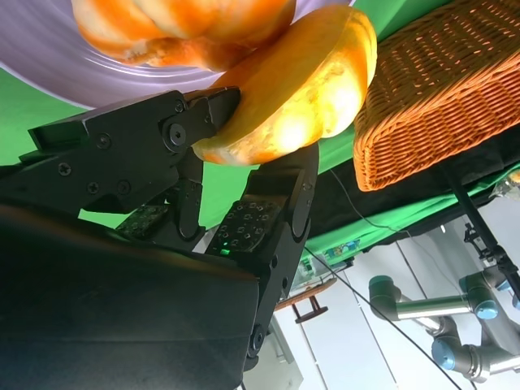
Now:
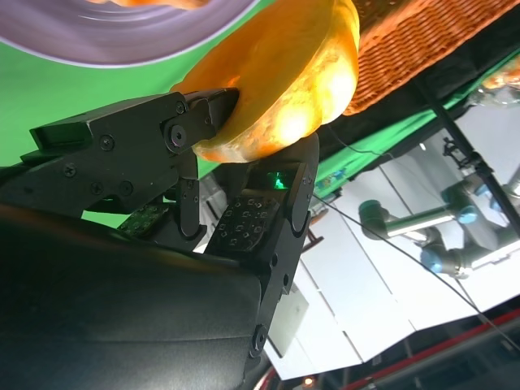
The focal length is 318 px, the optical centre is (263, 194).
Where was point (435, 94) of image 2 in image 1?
[458, 179]
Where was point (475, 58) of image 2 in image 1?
[502, 151]
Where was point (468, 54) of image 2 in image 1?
[495, 147]
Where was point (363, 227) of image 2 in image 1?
[370, 305]
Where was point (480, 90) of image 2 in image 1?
[507, 182]
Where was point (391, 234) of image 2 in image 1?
[401, 316]
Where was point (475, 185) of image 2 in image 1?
[497, 279]
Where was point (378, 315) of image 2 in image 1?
out of view
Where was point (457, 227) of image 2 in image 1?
[475, 322]
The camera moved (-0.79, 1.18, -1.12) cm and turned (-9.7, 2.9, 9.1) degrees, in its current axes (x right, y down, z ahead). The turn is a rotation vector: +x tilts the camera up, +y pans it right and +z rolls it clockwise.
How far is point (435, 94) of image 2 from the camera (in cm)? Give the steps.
Match in image 1: (458, 179)
Lens distortion: small
Corrected for the turn = (458, 179) rotated by (9.7, -2.9, -9.1) degrees = (433, 96)
Shift in x = 433 - 435 = -2 px, too small to triangulate
Depth ≈ 78.4 cm
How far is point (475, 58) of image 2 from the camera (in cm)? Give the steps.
Match in image 1: (502, 151)
Lens distortion: small
Corrected for the turn = (502, 151) rotated by (9.7, -2.9, -9.1) degrees = (474, 60)
Shift in y = 60 - 58 = 2 px, too small to triangulate
Depth ≈ 77.3 cm
